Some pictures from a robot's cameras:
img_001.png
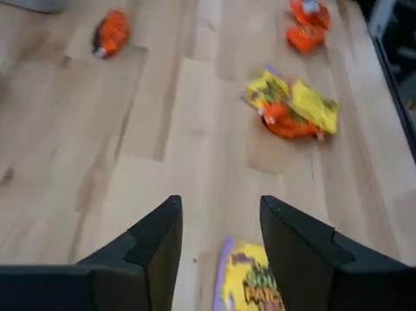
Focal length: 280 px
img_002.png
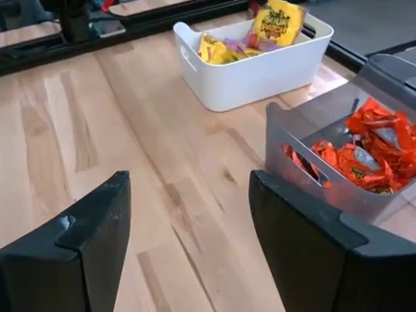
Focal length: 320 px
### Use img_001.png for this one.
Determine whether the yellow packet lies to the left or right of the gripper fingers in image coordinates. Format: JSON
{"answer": "right"}

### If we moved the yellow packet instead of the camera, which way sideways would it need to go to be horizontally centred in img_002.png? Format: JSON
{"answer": "left"}

